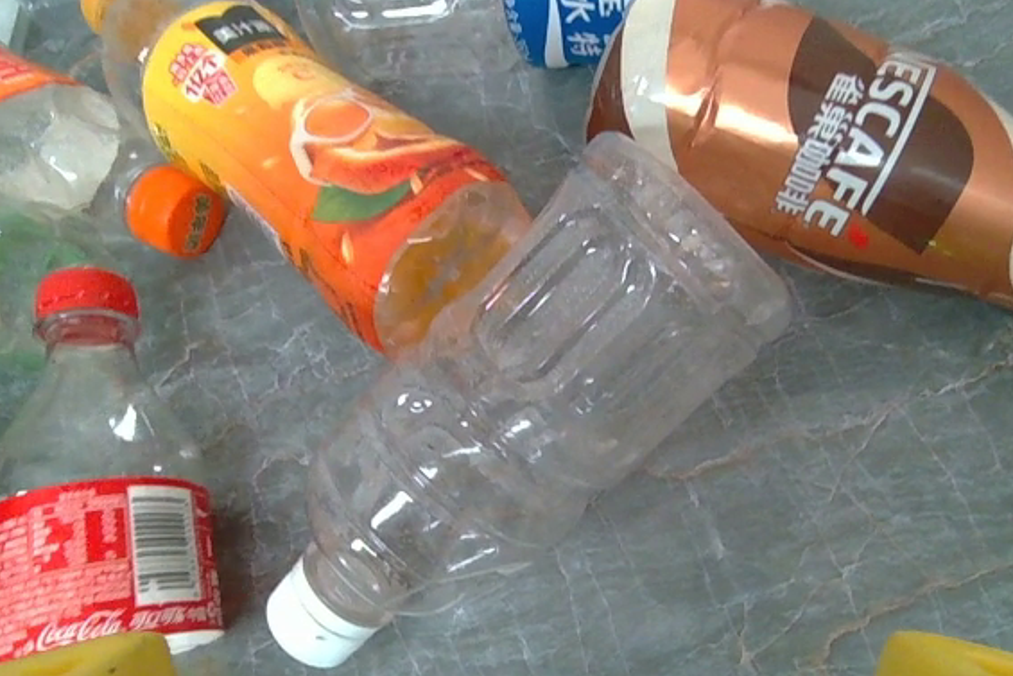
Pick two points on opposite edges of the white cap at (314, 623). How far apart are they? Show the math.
Actual span: about 2.8 cm
Endpoints: (276, 588), (348, 656)
Span in the image = sqrt((348 - 276)^2 + (656 - 588)^2) = 99 px
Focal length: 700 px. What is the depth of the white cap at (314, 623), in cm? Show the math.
Depth = focal length * actual span / span in the image = 700 * 2.8 / 99 = 19.8 cm
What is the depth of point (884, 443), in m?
0.193
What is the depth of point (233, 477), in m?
0.244
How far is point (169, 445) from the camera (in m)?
0.222
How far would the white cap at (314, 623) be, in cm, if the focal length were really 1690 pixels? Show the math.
Depth = focal length * actual span / span in the image = 1690 * 2.8 / 99 = 47.8 cm
